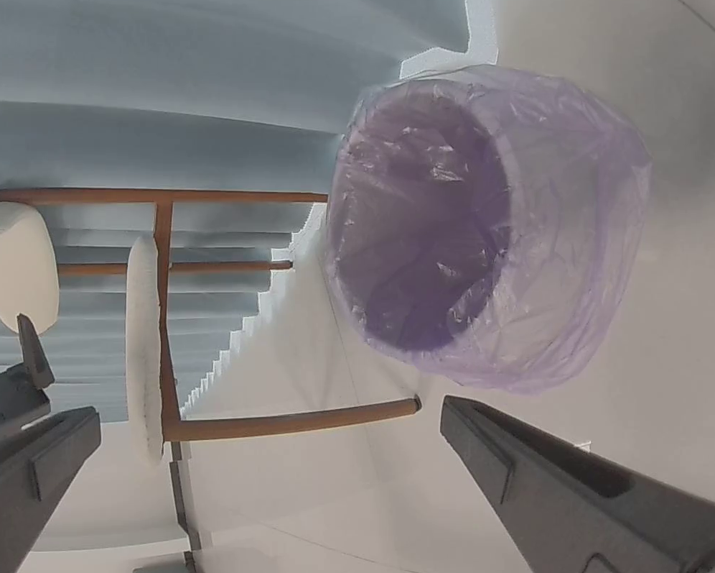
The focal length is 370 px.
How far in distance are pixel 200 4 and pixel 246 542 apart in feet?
6.14

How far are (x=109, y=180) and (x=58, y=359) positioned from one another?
3.386ft

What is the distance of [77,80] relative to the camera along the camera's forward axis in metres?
0.32

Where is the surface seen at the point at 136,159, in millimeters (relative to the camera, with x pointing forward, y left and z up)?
(483, 337, 191)

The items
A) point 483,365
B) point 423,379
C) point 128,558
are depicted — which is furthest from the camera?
point 128,558

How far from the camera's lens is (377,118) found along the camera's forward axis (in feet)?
1.05

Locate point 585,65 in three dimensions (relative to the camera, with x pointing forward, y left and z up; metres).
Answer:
(0.369, -0.281, 0.242)

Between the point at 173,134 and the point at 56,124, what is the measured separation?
0.619 ft

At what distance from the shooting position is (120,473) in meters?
2.50

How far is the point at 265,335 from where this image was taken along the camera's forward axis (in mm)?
1230

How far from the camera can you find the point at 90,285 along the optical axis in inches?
29.01

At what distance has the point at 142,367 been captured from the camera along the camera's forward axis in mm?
411

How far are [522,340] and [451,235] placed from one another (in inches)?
7.40

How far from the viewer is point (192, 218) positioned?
726 millimetres

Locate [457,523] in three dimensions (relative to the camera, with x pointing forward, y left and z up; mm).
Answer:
(559, -171, -376)

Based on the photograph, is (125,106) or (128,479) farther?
(128,479)

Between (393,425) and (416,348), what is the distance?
46.0 cm

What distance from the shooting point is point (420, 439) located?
2.112ft

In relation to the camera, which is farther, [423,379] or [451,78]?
[423,379]

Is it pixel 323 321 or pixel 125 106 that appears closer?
pixel 125 106

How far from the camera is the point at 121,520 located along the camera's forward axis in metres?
2.51

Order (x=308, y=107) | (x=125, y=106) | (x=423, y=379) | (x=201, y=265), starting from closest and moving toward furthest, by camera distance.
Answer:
(x=125, y=106), (x=308, y=107), (x=423, y=379), (x=201, y=265)

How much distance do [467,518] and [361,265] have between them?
0.45m
